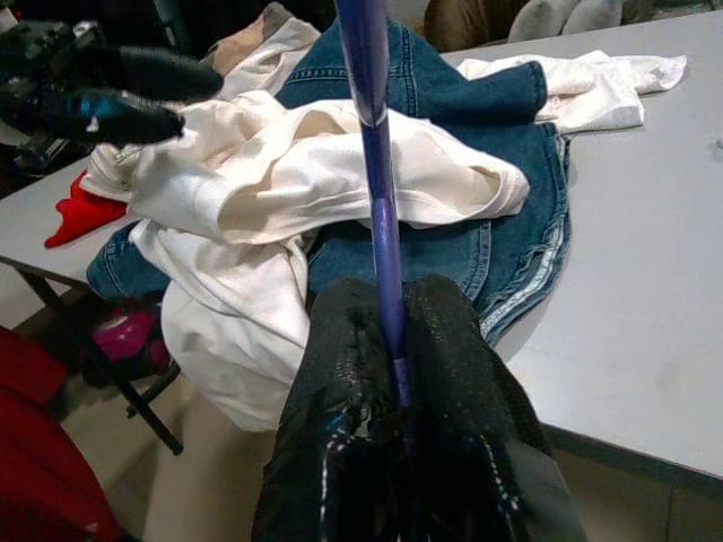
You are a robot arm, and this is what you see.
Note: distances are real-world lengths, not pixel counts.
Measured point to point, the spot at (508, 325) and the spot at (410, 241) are 0.090 metres apart.
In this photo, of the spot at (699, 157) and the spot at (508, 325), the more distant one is the spot at (699, 157).
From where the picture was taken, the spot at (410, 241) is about 0.314 metres away.
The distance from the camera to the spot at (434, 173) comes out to 0.301 metres.
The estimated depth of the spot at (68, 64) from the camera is 0.256 metres.
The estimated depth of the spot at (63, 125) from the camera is 0.243 metres.
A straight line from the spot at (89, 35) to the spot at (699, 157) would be 0.442 metres long.
